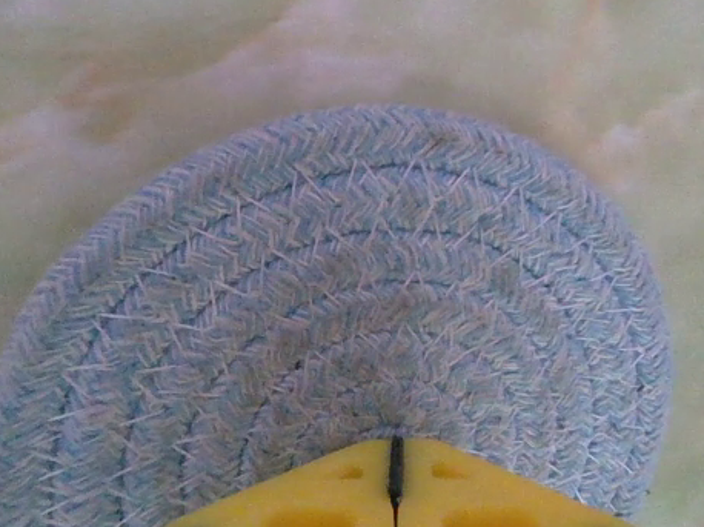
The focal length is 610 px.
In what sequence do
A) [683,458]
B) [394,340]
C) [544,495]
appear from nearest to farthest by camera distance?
[544,495] < [394,340] < [683,458]

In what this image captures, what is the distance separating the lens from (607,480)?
0.351 feet

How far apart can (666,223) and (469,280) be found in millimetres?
42

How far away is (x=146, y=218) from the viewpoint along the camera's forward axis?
80 millimetres

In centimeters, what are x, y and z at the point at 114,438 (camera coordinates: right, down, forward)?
(-3.3, 2.4, 8.6)

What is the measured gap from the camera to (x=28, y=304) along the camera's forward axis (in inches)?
3.16

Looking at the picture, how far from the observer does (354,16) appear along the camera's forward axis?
82 millimetres

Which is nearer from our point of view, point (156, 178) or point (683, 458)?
point (156, 178)

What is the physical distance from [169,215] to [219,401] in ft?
0.090

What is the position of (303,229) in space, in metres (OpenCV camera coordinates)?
(-0.007, -0.005, 0.084)

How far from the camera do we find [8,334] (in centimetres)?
8.2

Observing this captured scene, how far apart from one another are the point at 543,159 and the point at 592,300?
0.99 inches

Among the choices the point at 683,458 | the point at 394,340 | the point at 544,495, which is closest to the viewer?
the point at 544,495

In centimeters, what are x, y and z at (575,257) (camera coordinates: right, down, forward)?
(3.5, -0.1, 9.3)

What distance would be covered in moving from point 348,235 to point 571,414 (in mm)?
50

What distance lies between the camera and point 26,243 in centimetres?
8.0

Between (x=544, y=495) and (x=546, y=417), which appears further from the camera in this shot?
(x=546, y=417)

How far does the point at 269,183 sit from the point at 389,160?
0.017 meters

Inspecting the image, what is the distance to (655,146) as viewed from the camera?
99 mm

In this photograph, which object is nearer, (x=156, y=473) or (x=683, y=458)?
(x=156, y=473)

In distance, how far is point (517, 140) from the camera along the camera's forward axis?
87 mm

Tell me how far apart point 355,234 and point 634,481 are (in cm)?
7.2

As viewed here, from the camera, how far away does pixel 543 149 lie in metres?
0.094
